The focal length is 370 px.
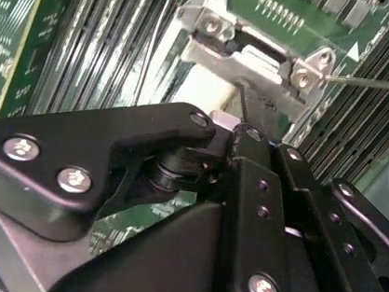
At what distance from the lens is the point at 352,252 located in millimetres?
83

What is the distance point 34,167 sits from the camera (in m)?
0.069

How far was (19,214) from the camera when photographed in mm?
69

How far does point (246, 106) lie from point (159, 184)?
2.09 inches

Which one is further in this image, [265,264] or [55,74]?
[55,74]

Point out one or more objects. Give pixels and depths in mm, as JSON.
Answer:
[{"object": "cpu", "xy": [205, 87], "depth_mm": 162}]

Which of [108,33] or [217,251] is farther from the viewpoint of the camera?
[108,33]

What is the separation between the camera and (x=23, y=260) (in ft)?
0.216

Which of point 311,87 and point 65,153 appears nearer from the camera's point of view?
point 65,153

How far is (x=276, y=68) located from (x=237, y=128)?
5.0cm

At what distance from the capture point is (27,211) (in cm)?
6.8

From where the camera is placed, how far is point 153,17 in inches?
6.10

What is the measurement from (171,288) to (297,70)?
0.121m

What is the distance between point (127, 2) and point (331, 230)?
0.391ft

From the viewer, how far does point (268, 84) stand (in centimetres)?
16.1

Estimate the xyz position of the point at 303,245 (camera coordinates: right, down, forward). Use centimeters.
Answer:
(2.7, 2.5, 9.0)

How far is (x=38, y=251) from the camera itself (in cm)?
6.8

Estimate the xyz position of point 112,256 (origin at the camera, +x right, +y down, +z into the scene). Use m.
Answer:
(-0.014, 0.019, 0.066)
